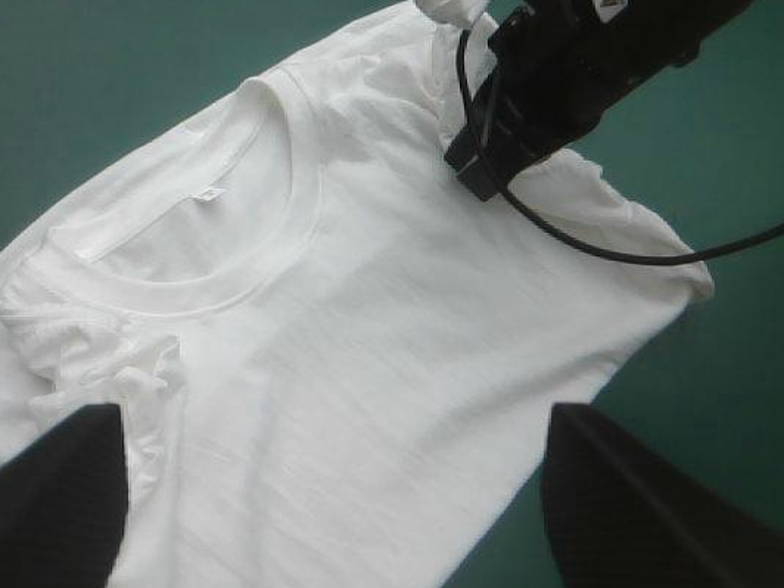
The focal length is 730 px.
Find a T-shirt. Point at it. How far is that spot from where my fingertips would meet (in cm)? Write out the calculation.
Where the fingertips would meet: at (344, 454), depth ≈ 12.0 cm
T-shirt: at (335, 344), depth ≈ 42.5 cm
Forward = object depth − fingertip depth = 42.5 − 12.0 = 30.5 cm
Right of the fingertips ≈ -0.1 cm
Down from the fingertips ≈ 1.6 cm
Total distance = √(forward² + right² + down²) = √(30.5² + (-0.1)² + 1.6²) = 30.5 cm
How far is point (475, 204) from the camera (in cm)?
47.3
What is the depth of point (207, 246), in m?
0.430
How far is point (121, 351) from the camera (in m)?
0.384
